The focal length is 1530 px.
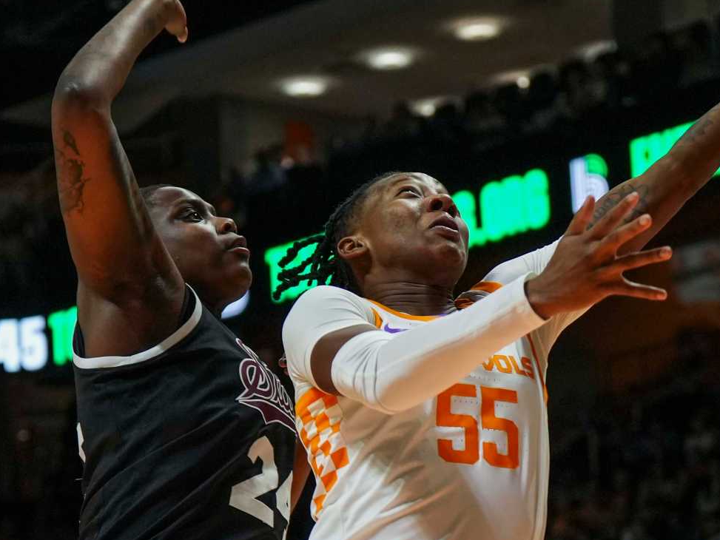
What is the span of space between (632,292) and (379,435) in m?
0.80

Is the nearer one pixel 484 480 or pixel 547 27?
pixel 484 480

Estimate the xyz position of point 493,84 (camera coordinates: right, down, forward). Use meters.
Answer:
(1.67, -2.32, 19.05)

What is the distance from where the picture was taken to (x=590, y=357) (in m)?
18.9

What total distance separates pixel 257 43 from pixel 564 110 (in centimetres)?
656

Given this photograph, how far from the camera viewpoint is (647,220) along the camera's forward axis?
2.14 metres

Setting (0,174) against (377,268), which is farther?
(0,174)

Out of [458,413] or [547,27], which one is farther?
[547,27]

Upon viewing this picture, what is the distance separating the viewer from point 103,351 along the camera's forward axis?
10.00 ft

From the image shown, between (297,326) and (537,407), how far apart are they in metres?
0.50

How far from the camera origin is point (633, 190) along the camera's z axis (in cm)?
304

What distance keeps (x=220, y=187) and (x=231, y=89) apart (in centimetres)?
338

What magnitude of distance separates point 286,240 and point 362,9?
3.65 meters

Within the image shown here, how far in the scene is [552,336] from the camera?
10.3 feet

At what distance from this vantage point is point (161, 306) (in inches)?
120

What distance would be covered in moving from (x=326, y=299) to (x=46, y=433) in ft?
69.9

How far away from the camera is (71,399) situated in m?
20.6

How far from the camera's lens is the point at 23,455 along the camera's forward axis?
76.1ft

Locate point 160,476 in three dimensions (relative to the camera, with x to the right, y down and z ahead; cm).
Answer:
(-39, 40, 300)

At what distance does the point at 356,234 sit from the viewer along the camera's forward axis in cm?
322

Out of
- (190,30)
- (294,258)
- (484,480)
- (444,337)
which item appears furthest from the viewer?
(190,30)

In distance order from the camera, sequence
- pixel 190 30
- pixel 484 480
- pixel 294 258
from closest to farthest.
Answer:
pixel 484 480 → pixel 294 258 → pixel 190 30

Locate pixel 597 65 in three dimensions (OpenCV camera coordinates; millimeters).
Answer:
(1894, -1631, 12148)
